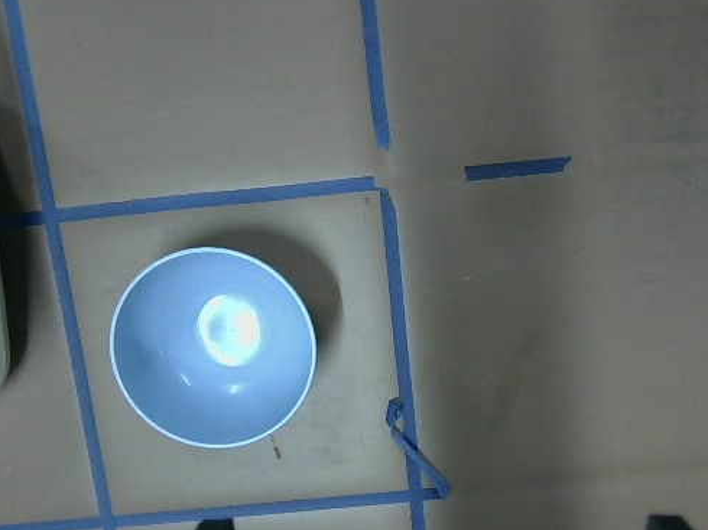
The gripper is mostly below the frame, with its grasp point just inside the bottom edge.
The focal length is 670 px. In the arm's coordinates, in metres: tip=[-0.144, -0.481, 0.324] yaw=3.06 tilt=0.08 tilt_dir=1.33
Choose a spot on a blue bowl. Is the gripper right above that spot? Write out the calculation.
Blue bowl: pixel (210, 332)
Spot straight below the gripper: (415, 281)
Offset right in the picture ≈ -0.151 m
Offset up in the picture ≈ -0.036 m
Picture right, in the arm's axes = (cos(yaw), sin(yaw)) = (cos(3.06), sin(3.06)) = (-0.997, 0.082)
Picture up, in the arm's axes = (-sin(yaw), cos(yaw)) = (-0.082, -0.997)
Move = offset right * picture right + offset up * picture up = -0.151 * (-0.997, 0.082) + (-0.036) * (-0.082, -0.997) = (0.153, 0.024) m
Target = tip + move = (-0.144, -0.481) + (0.153, 0.024) = (0.009, -0.457) m
Length of the move = sqrt(0.153^2 + 0.024^2) = 0.155 m
Lined up (within 0.02 m)? 0.155 >= 0.02, so no
